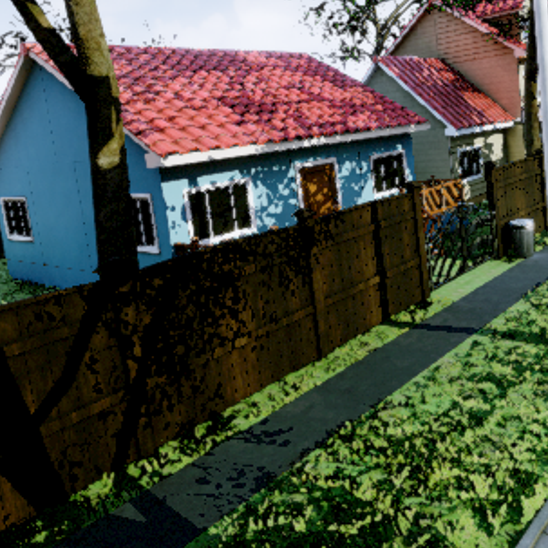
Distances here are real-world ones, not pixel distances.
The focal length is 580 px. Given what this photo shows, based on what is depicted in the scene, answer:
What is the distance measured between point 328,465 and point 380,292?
4.82 m

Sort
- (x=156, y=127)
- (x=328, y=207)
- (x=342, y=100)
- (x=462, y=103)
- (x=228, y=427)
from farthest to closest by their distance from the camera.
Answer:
(x=462, y=103) → (x=342, y=100) → (x=328, y=207) → (x=156, y=127) → (x=228, y=427)

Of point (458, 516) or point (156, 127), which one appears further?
point (156, 127)

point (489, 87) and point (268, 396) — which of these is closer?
point (268, 396)

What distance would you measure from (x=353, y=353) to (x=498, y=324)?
9.24 ft

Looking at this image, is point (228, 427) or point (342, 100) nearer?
point (228, 427)

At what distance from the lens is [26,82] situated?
1710cm

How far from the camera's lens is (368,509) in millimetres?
6469

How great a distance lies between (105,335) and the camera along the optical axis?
7766 millimetres

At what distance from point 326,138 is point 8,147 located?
33.1 feet

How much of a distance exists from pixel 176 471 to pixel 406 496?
296 centimetres

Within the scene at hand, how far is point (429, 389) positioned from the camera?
872cm

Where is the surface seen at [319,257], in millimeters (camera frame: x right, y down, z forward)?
(841, -339, 10188)

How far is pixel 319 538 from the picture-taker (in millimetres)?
6220

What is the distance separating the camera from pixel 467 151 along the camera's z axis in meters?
22.7

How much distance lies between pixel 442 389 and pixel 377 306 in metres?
3.00

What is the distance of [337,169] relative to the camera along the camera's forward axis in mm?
17077

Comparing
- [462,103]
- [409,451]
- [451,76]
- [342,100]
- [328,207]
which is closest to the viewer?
[409,451]

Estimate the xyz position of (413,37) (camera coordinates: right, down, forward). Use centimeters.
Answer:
(696, -1192, 2693)

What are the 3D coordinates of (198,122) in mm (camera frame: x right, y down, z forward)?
(-1789, -3793, 14245)

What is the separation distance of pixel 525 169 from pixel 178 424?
12.2 m

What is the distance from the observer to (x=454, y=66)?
84.3 feet

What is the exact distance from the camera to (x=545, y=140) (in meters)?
8.60
